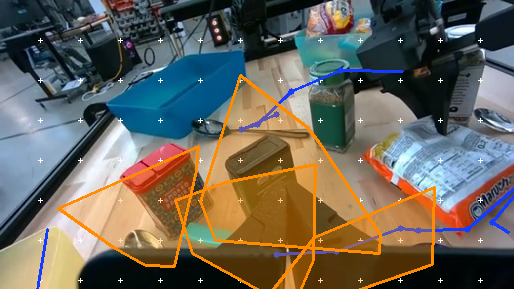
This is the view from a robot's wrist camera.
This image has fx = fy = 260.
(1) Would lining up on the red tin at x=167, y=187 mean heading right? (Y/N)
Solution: N
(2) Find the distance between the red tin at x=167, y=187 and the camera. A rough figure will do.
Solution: 258 millimetres
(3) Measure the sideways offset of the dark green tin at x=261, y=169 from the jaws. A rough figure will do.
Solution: 9 millimetres to the left
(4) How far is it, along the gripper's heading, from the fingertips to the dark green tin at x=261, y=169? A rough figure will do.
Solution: 112 millimetres
